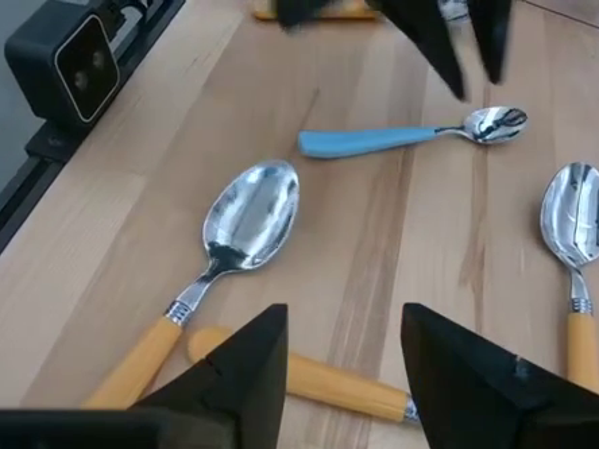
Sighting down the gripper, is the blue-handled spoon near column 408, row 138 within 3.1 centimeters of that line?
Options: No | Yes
No
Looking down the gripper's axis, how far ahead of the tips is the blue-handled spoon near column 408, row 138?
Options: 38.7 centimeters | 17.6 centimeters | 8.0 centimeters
17.6 centimeters
